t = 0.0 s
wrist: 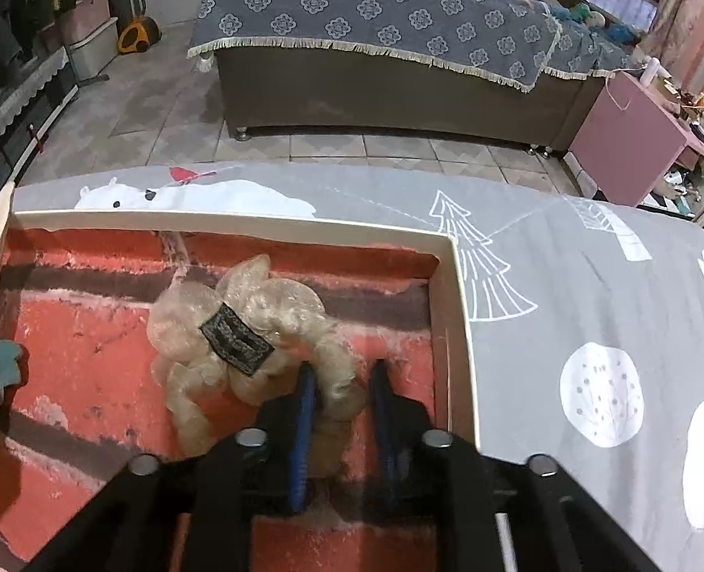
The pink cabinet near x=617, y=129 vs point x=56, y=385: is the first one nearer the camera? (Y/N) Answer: N
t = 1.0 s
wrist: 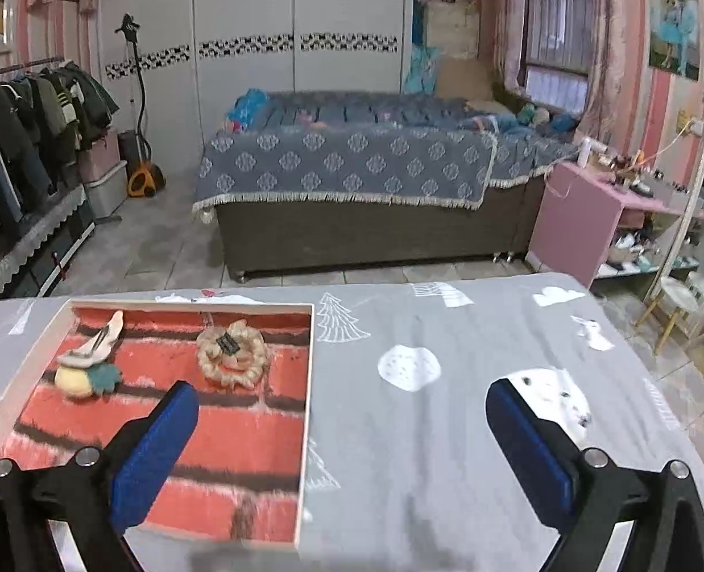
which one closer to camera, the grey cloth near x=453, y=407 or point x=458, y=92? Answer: grey cloth near x=453, y=407
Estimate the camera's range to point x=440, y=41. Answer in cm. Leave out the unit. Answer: 281.3
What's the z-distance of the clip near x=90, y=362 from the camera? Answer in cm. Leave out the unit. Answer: 26.9
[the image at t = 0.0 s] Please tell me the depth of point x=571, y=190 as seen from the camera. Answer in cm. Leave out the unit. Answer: 146.0
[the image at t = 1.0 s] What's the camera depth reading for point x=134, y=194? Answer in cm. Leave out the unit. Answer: 258.8
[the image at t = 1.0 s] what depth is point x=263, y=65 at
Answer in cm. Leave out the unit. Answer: 268.4
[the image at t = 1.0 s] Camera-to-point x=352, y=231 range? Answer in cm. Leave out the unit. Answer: 160.0
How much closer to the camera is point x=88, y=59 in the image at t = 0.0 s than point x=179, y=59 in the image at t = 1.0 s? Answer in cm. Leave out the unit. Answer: 96.2
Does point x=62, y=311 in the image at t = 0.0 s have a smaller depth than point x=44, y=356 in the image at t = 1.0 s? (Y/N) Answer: Y
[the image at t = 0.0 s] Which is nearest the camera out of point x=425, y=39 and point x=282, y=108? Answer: point x=425, y=39
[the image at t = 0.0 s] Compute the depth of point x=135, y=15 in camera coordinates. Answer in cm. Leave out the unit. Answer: 170.6
